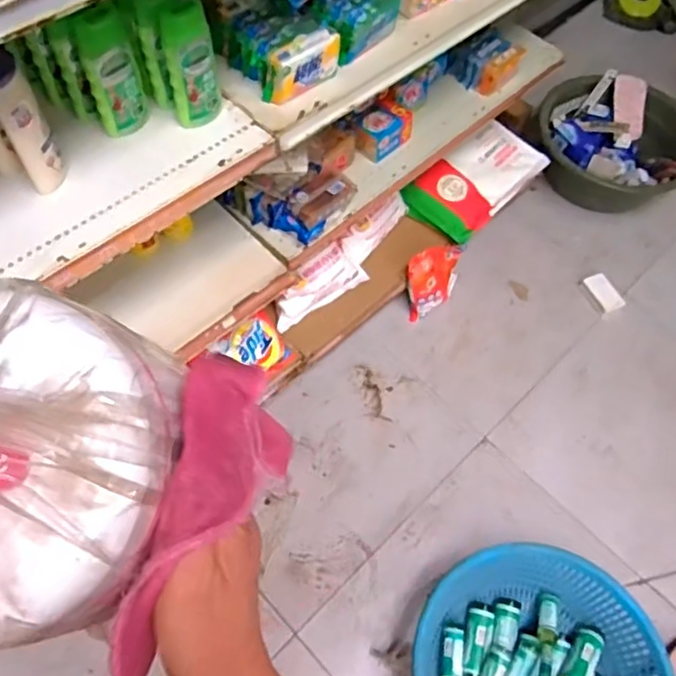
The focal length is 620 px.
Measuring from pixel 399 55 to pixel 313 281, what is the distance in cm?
55.0

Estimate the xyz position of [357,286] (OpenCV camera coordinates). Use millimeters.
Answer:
(46, -120, 1454)

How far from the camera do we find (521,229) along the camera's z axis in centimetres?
161.4

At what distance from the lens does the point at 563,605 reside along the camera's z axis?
1.206 metres

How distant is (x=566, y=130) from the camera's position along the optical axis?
1.650m

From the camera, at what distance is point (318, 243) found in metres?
1.161

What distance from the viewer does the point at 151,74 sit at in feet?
2.760

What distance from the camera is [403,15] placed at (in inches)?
38.95

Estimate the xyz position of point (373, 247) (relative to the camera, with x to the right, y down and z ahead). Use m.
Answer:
(0.084, -0.216, 1.492)

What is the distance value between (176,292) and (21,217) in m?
0.315

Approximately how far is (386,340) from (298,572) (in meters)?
0.564

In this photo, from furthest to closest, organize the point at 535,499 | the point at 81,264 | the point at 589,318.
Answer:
1. the point at 589,318
2. the point at 535,499
3. the point at 81,264

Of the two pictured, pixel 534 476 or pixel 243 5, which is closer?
pixel 243 5

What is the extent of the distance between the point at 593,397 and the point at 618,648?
53.2 cm

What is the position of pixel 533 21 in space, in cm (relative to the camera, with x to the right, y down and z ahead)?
(66.5, -107.9, 212.5)

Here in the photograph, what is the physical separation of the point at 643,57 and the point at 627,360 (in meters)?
1.125

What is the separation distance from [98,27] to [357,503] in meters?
0.975

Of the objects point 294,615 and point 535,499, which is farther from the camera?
point 535,499

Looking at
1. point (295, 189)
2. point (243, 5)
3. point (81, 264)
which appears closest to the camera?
point (81, 264)

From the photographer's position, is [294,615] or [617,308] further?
[617,308]

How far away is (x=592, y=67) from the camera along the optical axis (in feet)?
6.608

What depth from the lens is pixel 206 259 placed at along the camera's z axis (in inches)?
43.44

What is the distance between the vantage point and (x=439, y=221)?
4.933 ft
